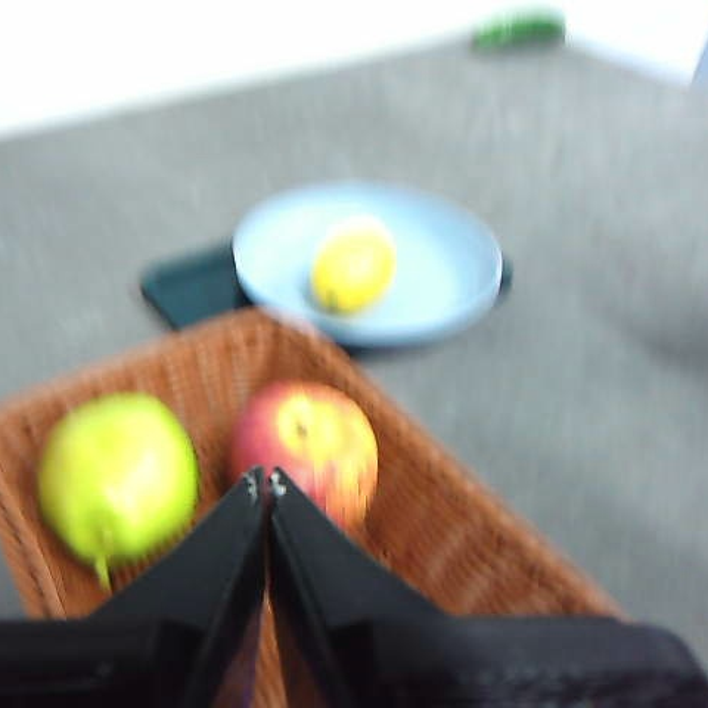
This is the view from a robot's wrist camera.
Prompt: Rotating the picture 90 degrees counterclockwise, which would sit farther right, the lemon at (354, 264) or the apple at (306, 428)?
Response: the apple

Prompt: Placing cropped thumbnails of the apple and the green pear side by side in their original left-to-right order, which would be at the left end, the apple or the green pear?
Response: the green pear

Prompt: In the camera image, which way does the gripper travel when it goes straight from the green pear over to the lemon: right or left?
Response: right

